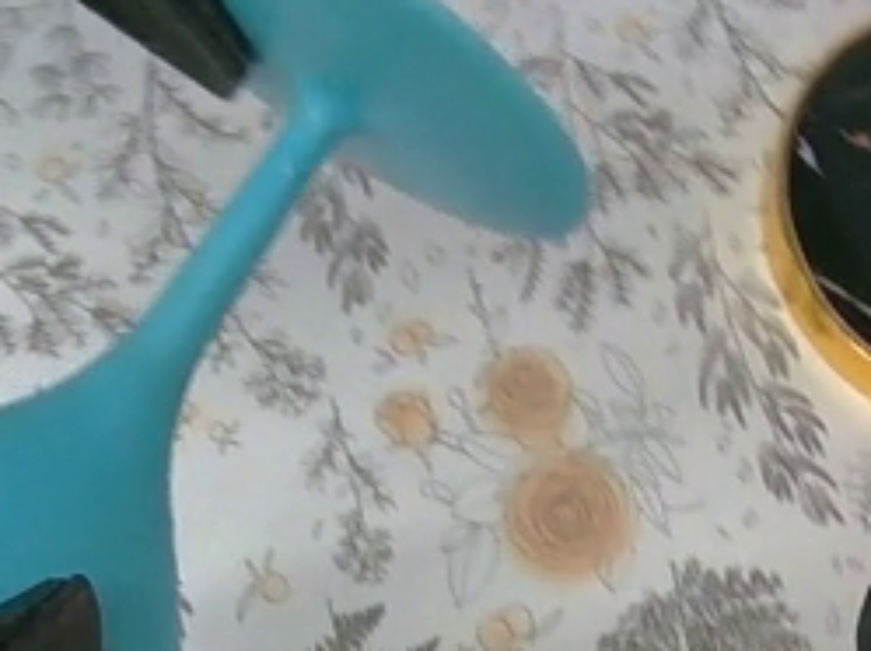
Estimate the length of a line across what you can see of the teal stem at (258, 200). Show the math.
Physical size ≈ 4.1 cm
Edge pixels: (158, 361), (324, 94)
Apparent size = √((324 − 158)² + (361 − 94)²) = 314 px
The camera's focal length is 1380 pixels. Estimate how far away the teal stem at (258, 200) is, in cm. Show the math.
Distance = focal length × physical size / apparent size = 1380 × 4.1 / 314 = 18.0 cm
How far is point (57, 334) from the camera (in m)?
0.429
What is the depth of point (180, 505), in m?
0.412
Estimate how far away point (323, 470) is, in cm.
41.8
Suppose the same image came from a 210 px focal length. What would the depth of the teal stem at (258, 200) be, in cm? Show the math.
Distance = focal length × physical size / apparent size = 210 × 4.1 / 314 = 2.7 cm
